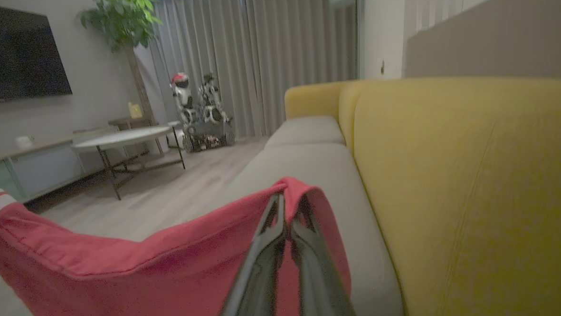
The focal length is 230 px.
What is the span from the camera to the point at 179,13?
11.544ft

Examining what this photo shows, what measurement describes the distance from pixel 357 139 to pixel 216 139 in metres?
2.411

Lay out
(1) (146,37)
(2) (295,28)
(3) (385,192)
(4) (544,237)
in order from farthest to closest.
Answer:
(2) (295,28), (1) (146,37), (3) (385,192), (4) (544,237)

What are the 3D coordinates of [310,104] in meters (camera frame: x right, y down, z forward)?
(0.334, -0.585, 2.671)

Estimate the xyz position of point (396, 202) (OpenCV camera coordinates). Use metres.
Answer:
(0.266, 0.103, 0.522)

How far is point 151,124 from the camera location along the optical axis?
3.048 metres

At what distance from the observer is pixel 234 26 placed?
342.7 cm

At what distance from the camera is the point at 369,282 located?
43.2cm

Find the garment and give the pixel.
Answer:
(138, 275)

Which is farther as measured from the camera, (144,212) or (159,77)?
(159,77)

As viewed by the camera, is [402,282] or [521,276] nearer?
[521,276]

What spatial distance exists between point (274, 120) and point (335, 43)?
1.335 meters

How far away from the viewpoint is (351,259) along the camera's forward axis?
1.558ft

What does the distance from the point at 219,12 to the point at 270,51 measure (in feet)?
2.843

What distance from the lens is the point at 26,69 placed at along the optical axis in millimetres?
1984

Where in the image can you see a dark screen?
(23, 52)

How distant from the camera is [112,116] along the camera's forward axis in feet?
9.661

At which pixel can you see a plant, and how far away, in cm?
(123, 18), 274.9 cm

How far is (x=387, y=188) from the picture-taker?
0.600 m

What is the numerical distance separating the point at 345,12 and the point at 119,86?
9.992 ft
